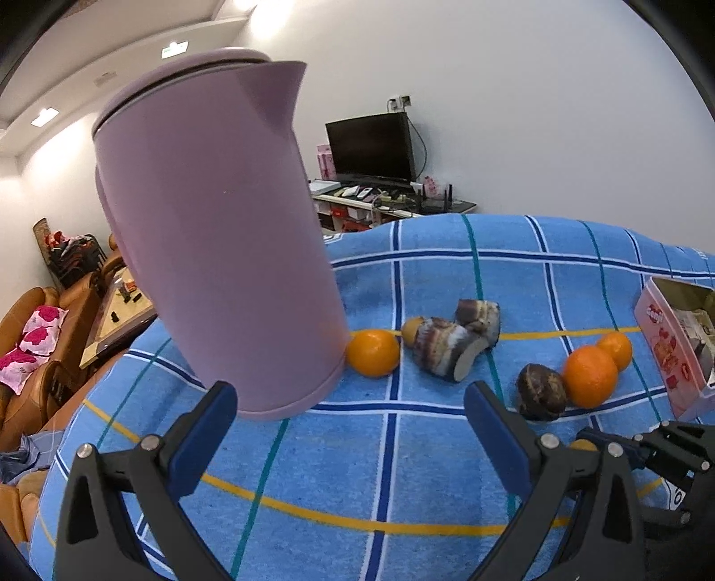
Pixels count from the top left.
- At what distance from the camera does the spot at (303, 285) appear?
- 0.15 m.
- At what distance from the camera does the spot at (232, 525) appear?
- 0.12 m.
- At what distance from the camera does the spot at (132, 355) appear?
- 0.22 m.
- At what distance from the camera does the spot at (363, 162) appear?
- 1.71 m.
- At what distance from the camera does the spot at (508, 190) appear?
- 1.16 m.
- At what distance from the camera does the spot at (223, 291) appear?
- 0.13 m.
